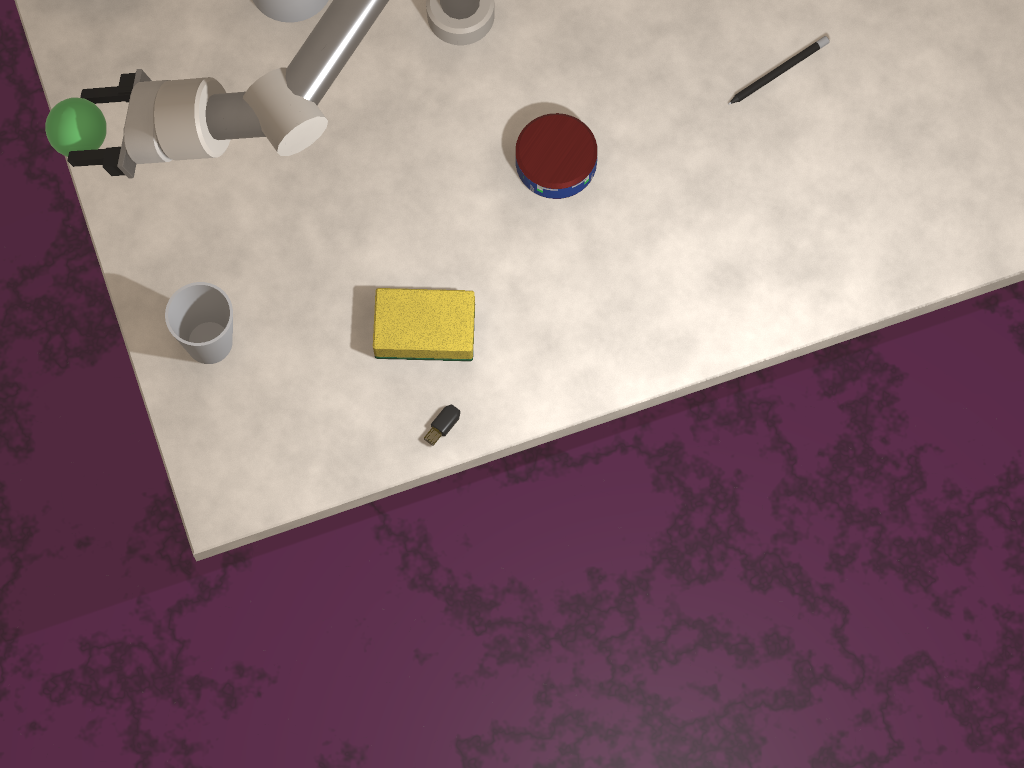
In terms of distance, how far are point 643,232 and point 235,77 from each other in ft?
1.52

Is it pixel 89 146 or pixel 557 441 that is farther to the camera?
pixel 557 441

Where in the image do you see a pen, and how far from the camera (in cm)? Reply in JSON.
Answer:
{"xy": [780, 70], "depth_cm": 263.8}

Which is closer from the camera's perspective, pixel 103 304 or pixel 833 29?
pixel 833 29

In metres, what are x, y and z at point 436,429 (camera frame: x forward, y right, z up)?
(2.511, -0.076, -0.046)

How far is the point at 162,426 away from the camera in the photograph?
2.53 metres

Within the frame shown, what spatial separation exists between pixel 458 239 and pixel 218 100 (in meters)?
0.39

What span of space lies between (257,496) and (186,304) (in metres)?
0.20

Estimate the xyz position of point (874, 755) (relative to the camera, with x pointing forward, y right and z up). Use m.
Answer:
(3.200, 0.462, -0.474)

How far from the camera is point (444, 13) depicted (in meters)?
2.63

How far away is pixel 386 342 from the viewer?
2.52 m

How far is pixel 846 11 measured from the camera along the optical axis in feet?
8.76

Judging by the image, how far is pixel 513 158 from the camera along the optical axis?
2.62 m

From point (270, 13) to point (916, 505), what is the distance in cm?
115.9

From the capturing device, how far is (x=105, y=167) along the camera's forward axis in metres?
2.31

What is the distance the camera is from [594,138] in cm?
259.0

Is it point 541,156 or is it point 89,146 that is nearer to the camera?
point 89,146

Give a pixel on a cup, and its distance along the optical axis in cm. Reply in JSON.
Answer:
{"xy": [201, 321], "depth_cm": 255.4}

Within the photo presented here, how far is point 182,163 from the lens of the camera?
2619mm
